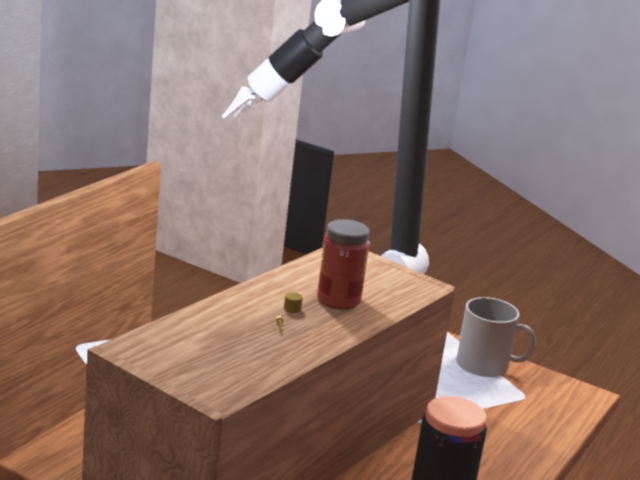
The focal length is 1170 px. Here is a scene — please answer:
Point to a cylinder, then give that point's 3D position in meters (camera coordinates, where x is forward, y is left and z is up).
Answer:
(293, 302), at (1.607, 0.036, -0.085)

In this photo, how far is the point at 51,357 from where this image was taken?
2209 mm

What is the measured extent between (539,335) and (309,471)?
2515 millimetres

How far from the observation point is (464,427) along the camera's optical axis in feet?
5.032

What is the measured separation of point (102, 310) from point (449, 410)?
0.955 m

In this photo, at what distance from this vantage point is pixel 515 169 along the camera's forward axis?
17.053 feet

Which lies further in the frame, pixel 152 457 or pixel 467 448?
pixel 467 448

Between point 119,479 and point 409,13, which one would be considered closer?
point 119,479

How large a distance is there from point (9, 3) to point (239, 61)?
0.739 meters

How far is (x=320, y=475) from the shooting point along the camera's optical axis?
1.597 metres

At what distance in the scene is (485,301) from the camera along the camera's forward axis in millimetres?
1984

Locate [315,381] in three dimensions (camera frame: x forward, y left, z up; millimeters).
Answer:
(1498, 6, -180)

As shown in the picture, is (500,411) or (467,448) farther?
(500,411)

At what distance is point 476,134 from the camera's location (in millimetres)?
5448

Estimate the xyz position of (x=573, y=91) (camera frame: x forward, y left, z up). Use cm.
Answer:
(479.7, -103.5, 60.6)

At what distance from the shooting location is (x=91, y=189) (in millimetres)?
2164

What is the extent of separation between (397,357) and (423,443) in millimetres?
145

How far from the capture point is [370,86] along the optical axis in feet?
17.432
